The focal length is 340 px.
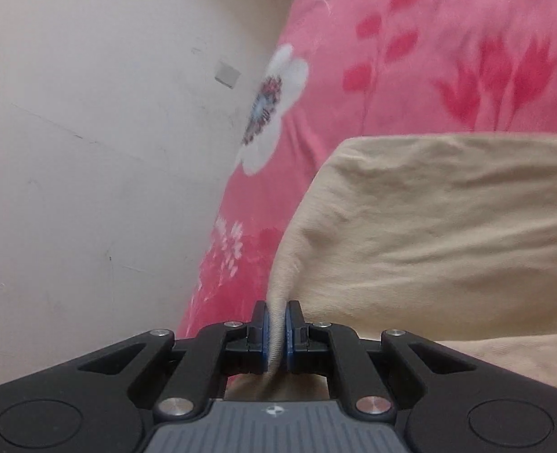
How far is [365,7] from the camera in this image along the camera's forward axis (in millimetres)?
368

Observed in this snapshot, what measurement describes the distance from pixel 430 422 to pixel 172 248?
1.24 meters

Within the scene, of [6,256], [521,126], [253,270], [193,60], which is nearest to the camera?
[521,126]

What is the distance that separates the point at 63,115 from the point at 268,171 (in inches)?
35.28

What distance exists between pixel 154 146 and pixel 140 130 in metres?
0.08

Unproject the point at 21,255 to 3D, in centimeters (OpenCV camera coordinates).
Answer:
(-85.1, 9.6, 88.1)

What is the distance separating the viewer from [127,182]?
1.08 metres

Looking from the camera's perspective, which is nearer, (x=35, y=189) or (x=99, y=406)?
(x=99, y=406)

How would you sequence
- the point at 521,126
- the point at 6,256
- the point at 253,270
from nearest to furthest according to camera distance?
the point at 521,126 < the point at 253,270 < the point at 6,256

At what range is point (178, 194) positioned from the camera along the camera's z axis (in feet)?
3.93

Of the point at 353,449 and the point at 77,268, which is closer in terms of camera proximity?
the point at 353,449

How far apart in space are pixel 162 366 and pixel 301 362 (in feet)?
0.13

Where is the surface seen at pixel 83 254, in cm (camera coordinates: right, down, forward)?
(-66.6, 9.3, 101.5)

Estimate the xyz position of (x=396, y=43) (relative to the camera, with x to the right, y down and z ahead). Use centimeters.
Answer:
(12.7, -19.8, 31.2)

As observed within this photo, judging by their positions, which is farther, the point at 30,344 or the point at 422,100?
the point at 30,344

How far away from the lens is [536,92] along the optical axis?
18.3cm

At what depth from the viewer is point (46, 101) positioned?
0.86 m

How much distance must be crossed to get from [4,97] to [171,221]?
771 millimetres

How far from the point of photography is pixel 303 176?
366mm

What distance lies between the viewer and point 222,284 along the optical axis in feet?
1.43

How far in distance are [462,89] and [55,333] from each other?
4.268 ft

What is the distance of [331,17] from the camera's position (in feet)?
1.38

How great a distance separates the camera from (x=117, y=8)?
36.39 inches
